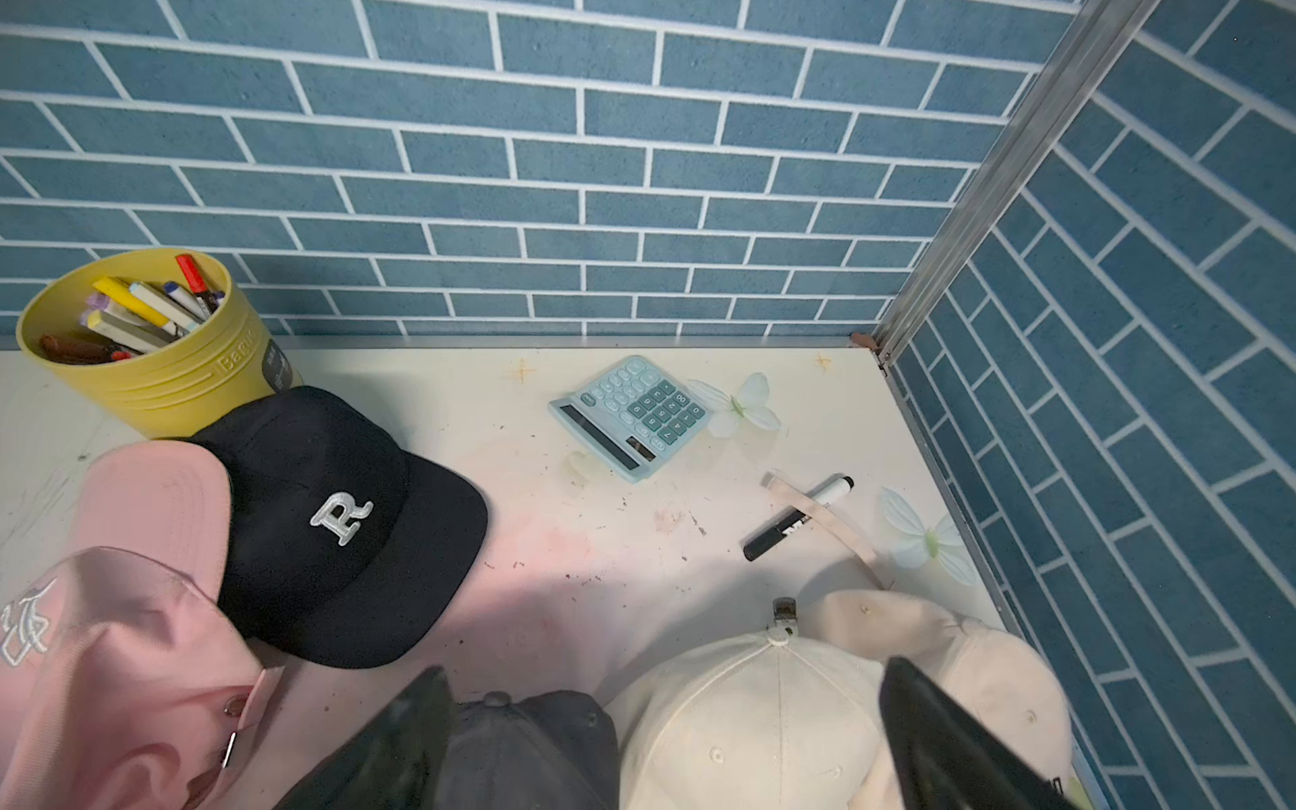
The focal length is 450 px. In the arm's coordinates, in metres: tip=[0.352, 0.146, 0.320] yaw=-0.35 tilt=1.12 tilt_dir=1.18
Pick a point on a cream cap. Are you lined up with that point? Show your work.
Cream cap: at (770, 721)
Where the gripper would land if lowered vertically: (618, 756)
Gap right in the picture ~ 0.090 m
Gap up in the picture ~ 0.016 m
Picture right, in the arm's axes = (cos(yaw), sin(yaw)) = (cos(-0.35), sin(-0.35)) = (0.939, -0.343)
Picture up, in the arm's axes = (-sin(yaw), cos(yaw)) = (0.343, 0.939)
Move = gap right * picture right + gap up * picture up = 0.090 * (0.939, -0.343) + 0.016 * (0.343, 0.939) = (0.090, -0.016) m
Goal = tip + move = (0.352, 0.146) + (0.090, -0.016) = (0.442, 0.130) m
Distance to move = sqrt(0.090**2 + (-0.016)**2) = 0.091 m
Lined up (within 0.02 m)? 0.091 >= 0.02, so no
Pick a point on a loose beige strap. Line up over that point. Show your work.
Loose beige strap: at (822, 518)
Where the gripper would land if lowered vertically: (618, 756)
Gap right in the picture ~ 0.198 m
Gap up in the picture ~ 0.192 m
Picture right, in the arm's axes = (cos(yaw), sin(yaw)) = (cos(-0.35), sin(-0.35)) = (0.939, -0.343)
Picture up, in the arm's axes = (-sin(yaw), cos(yaw)) = (0.343, 0.939)
Move = gap right * picture right + gap up * picture up = 0.198 * (0.939, -0.343) + 0.192 * (0.343, 0.939) = (0.252, 0.112) m
Goal = tip + move = (0.352, 0.146) + (0.252, 0.112) = (0.604, 0.258) m
Distance to move = sqrt(0.252**2 + 0.112**2) = 0.276 m
Lined up already (within 0.02 m)? 0.276 >= 0.02, so no
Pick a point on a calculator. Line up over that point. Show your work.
Calculator: at (631, 418)
Where the gripper would land if lowered vertically: (618, 756)
Gap right in the picture ~ 0.000 m
Gap up in the picture ~ 0.283 m
Picture right, in the arm's axes = (cos(yaw), sin(yaw)) = (cos(-0.35), sin(-0.35)) = (0.939, -0.343)
Picture up, in the arm's axes = (-sin(yaw), cos(yaw)) = (0.343, 0.939)
Move = gap right * picture right + gap up * picture up = 0.000 * (0.939, -0.343) + 0.283 * (0.343, 0.939) = (0.097, 0.266) m
Goal = tip + move = (0.352, 0.146) + (0.097, 0.266) = (0.449, 0.412) m
Distance to move = sqrt(0.097**2 + 0.266**2) = 0.283 m
Lined up already (within 0.02 m)? 0.283 >= 0.02, so no
